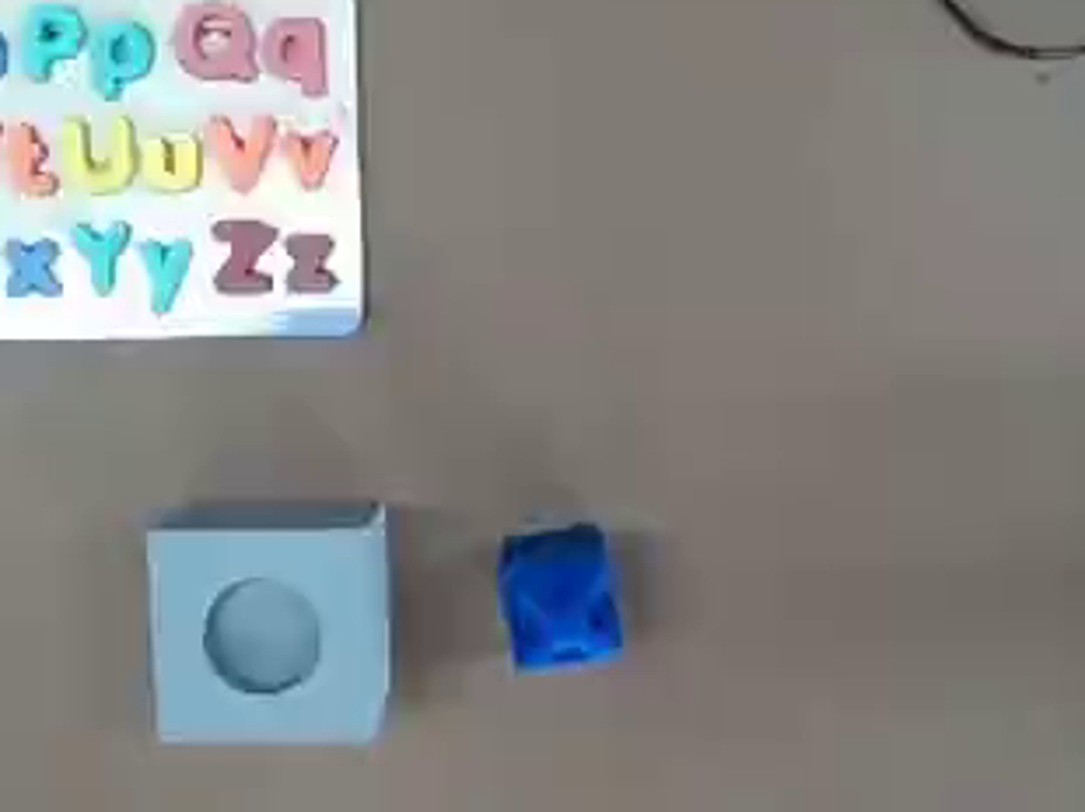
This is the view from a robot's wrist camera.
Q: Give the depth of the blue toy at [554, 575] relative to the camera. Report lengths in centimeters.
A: 56.5 centimeters
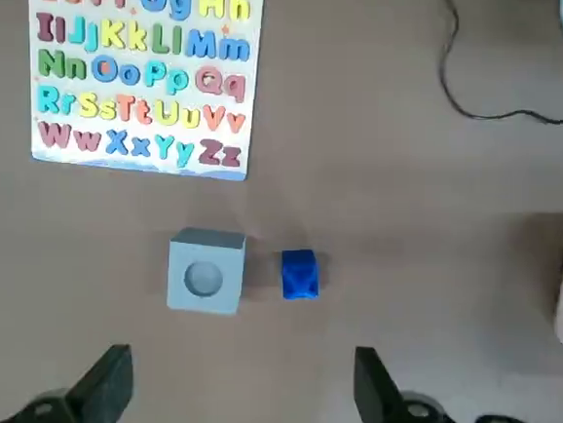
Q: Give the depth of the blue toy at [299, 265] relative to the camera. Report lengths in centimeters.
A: 49.3 centimeters
